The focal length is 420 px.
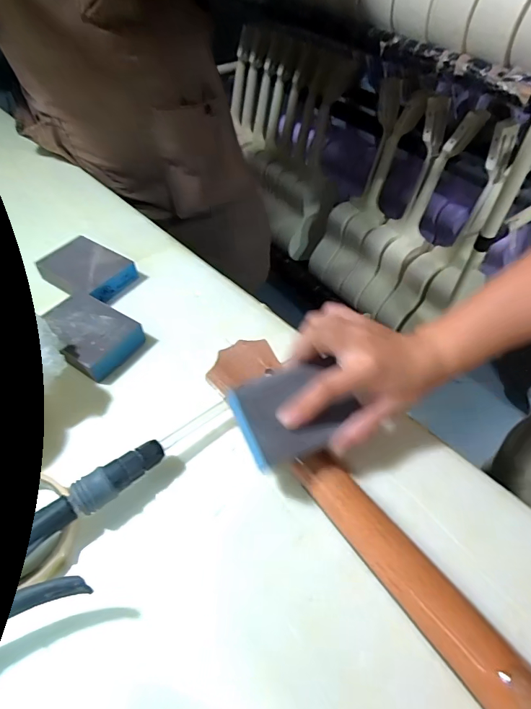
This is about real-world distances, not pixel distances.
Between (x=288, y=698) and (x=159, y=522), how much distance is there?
0.146m

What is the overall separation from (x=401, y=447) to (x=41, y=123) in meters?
0.701

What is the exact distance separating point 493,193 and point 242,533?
96.7 cm

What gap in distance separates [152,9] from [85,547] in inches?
25.80

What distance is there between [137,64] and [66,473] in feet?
1.882

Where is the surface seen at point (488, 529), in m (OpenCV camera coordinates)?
(0.176, 0.138, 0.329)

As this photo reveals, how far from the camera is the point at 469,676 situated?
0.264 m

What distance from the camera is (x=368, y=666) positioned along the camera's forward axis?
276mm

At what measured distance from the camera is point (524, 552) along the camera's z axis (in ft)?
1.044

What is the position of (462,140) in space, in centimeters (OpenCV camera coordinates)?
(46.0, -49.8, 97.3)

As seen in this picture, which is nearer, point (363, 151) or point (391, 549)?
point (391, 549)

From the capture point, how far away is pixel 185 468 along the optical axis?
0.358 m

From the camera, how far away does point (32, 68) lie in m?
0.572

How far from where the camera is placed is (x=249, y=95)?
145.4 centimetres

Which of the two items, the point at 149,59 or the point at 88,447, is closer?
the point at 88,447

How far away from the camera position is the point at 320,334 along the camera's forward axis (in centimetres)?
34.3

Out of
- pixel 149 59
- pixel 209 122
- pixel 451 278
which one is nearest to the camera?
pixel 149 59

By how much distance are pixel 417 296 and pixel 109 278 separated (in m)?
0.856

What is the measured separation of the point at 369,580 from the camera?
303 mm

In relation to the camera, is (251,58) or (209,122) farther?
(251,58)

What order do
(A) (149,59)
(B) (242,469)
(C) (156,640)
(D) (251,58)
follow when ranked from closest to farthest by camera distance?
(C) (156,640) → (B) (242,469) → (A) (149,59) → (D) (251,58)

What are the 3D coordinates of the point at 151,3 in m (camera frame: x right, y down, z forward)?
(-0.151, -0.465, 0.554)

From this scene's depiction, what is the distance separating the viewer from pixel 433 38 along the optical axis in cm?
73.4
